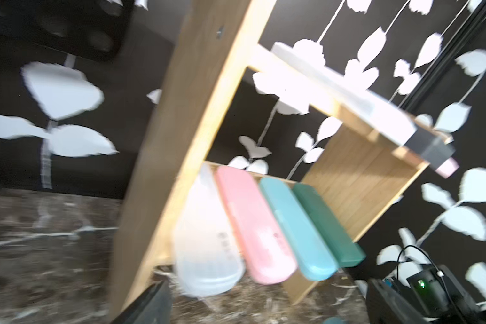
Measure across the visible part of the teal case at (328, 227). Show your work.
True span ≈ 19.9 cm
Edges: (298, 183), (355, 265)
Span in pixels = √((355 − 298)² + (265 − 183)²) = 100 px
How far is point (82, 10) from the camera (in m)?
0.245
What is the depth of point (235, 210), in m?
0.325
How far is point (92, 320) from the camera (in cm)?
32.6
